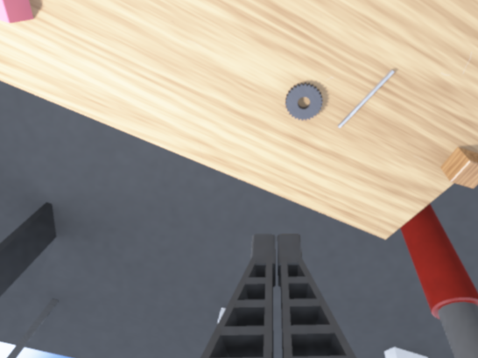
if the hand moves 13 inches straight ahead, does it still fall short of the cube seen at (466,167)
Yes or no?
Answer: no
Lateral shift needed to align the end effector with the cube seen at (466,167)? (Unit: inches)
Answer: I'd say 8.2 inches to the right.
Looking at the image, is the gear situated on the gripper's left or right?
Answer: Easy: right.
